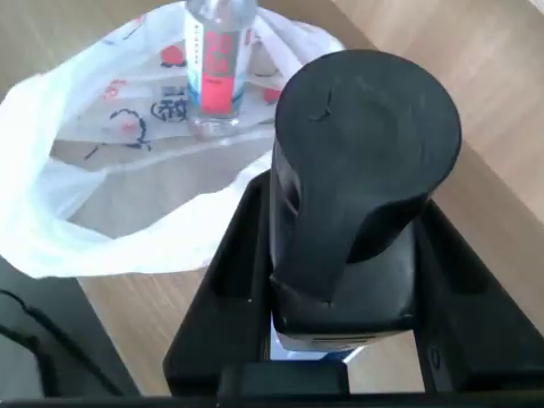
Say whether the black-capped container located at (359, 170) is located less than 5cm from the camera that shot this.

No.

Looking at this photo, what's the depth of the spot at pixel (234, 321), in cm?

Around 7.5cm.

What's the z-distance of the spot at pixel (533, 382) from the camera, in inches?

Around 2.5in.

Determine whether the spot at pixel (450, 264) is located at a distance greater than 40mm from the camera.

Yes.

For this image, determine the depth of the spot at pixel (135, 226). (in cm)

Around 37.3cm.

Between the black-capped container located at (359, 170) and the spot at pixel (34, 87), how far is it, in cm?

Around 31.8cm.

